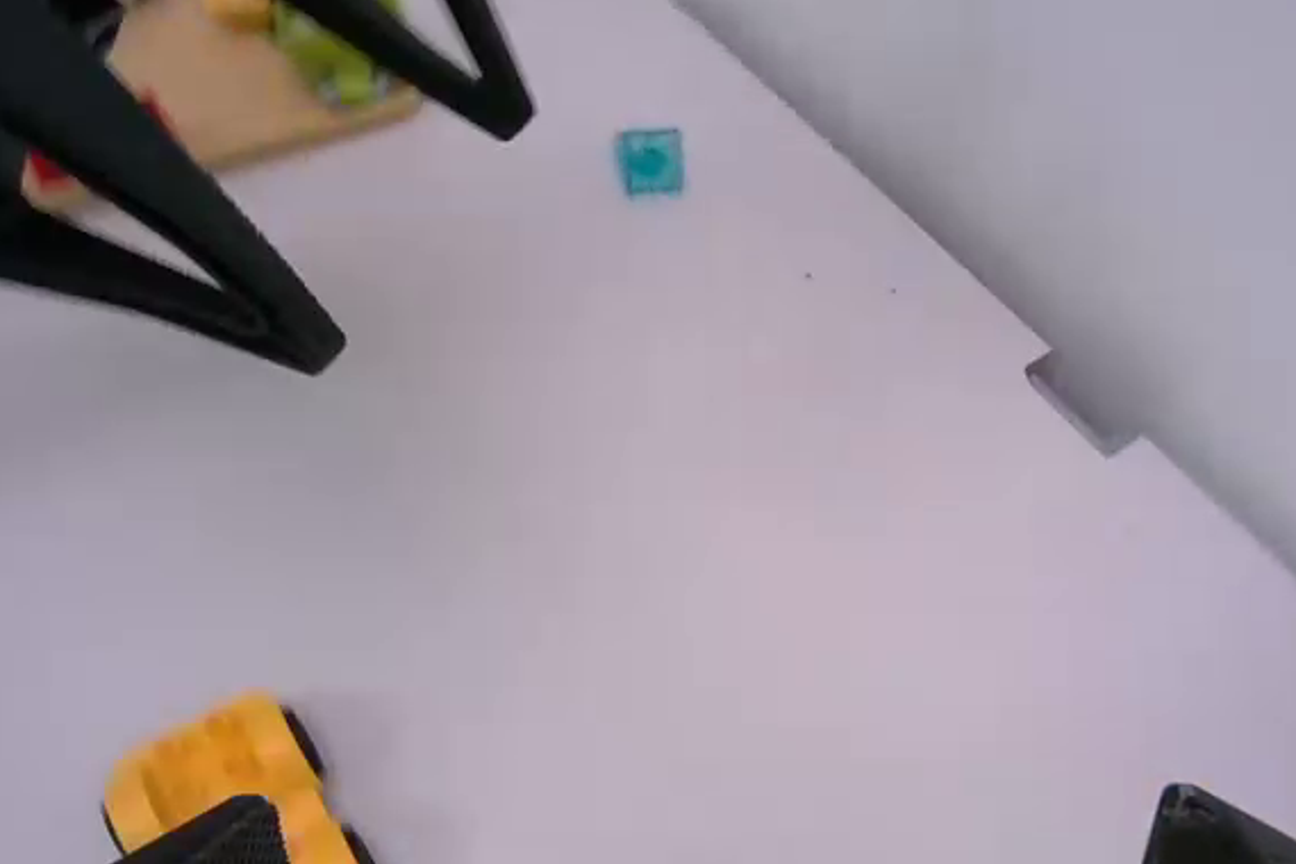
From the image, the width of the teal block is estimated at 1.5 in.
